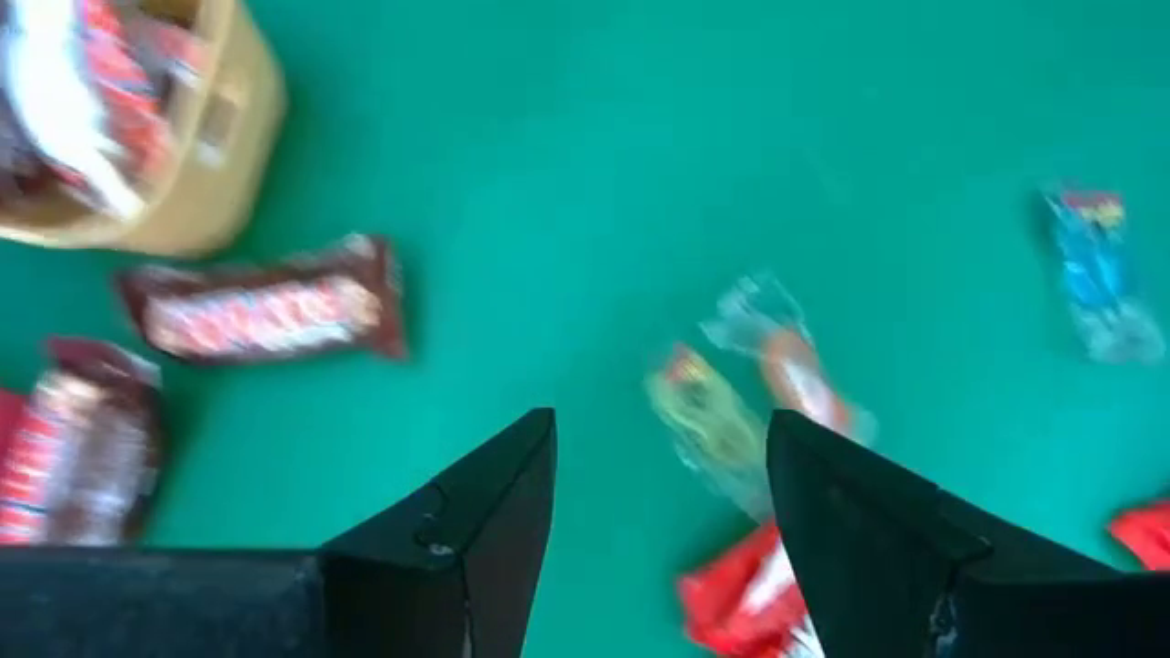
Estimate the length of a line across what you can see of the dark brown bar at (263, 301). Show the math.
Real size ≈ 9.2 cm
Edge pixels: (127, 307), (401, 295)
Apparent size = √((401 − 127)² + (307 − 295)²) = 274 px
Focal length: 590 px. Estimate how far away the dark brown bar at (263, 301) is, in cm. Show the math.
Distance from the camera = focal length × real size ÷ apparent size = 590 × 9.2 ÷ 274 = 19.8 cm
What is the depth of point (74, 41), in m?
0.17
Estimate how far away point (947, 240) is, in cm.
23.4
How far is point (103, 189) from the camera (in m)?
0.18
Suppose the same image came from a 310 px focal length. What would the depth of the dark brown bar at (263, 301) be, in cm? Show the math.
Distance from the camera = focal length × real size ÷ apparent size = 310 × 9.2 ÷ 274 = 10.4 cm
